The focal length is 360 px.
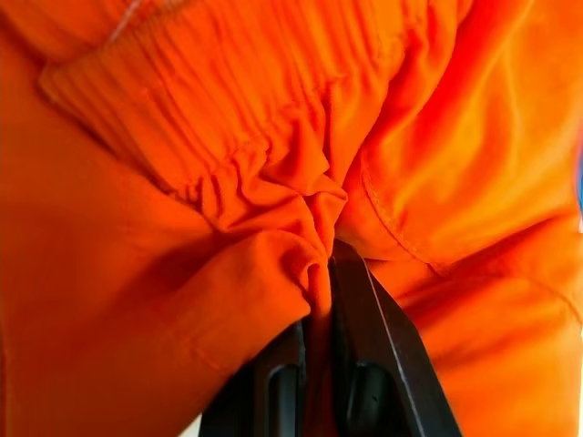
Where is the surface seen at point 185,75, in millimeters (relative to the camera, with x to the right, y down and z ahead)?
(-17, -25, 61)

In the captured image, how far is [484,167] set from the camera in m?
0.09

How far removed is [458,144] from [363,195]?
0.081ft

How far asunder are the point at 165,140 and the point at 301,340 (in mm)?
43

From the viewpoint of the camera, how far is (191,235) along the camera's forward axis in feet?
0.23

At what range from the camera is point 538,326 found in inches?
3.44

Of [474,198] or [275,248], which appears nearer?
[275,248]

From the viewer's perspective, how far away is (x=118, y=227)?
0.223ft

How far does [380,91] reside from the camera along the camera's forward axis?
0.07 metres

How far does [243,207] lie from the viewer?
0.07 meters

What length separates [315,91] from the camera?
6.9cm

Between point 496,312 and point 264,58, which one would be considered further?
point 496,312

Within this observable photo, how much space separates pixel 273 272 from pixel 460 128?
2.13 inches

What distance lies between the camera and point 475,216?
88 mm

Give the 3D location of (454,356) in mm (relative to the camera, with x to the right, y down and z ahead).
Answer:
(40, 32, 84)

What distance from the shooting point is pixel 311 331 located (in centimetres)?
6.7

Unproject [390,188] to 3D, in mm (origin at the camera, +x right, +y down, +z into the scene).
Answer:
(25, -7, 83)

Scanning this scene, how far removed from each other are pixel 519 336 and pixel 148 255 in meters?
0.09

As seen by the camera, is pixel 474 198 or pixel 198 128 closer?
pixel 198 128

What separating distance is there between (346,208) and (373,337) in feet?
0.11
